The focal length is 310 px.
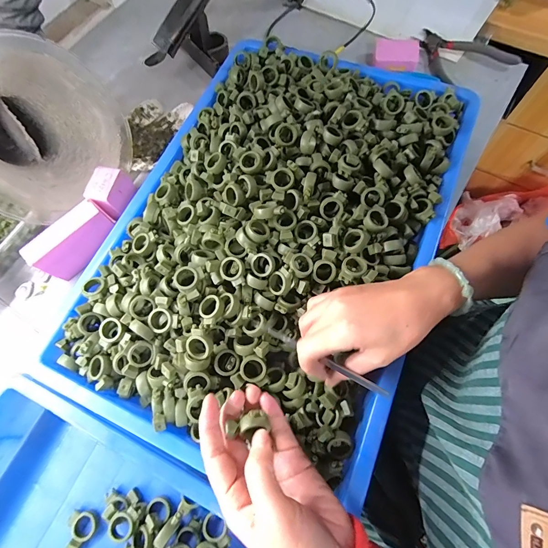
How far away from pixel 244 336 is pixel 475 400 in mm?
219

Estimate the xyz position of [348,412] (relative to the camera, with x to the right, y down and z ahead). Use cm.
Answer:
(7.5, 13.8, 30.9)

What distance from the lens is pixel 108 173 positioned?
433mm

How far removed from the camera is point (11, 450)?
0.377 metres

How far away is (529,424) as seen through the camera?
0.201 m

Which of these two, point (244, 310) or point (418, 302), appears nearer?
point (418, 302)

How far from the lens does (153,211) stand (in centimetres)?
37.2

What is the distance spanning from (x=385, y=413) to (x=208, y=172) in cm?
32.5

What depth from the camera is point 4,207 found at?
1.275 ft

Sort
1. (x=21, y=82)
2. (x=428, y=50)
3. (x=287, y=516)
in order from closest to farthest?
1. (x=287, y=516)
2. (x=21, y=82)
3. (x=428, y=50)

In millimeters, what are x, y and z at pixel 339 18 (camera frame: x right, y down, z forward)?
(132, -515, 626)

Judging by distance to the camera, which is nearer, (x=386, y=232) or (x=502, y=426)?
(x=502, y=426)

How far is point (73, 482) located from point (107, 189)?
0.370 meters

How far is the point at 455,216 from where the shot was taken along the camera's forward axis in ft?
2.677

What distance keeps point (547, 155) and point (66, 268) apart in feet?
3.356

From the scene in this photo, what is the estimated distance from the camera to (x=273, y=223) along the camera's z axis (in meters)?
0.351

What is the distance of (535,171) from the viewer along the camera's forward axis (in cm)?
77.7

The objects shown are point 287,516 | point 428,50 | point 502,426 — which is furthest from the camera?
point 428,50

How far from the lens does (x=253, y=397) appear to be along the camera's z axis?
0.856 ft

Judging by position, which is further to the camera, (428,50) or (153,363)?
(428,50)

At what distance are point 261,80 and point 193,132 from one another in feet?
0.396

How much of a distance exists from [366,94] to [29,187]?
0.499 meters

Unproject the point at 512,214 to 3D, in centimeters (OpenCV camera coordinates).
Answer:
(63.5, -15.8, 82.6)
